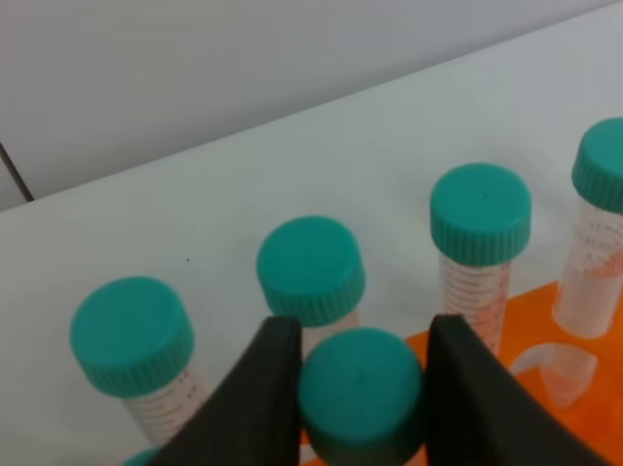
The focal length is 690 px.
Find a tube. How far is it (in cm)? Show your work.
Pixel: (360, 396)
Endpoints: (298, 397), (423, 397)
Apparent span = 423 - 298 = 125 px
Real span ~ 1.9 cm
Distance from the camera = focal length * real span / apparent span = 690 * 1.9 / 125 = 10.5 cm
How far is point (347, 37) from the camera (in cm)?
38.1
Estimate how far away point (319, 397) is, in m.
0.10
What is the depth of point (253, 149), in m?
0.36
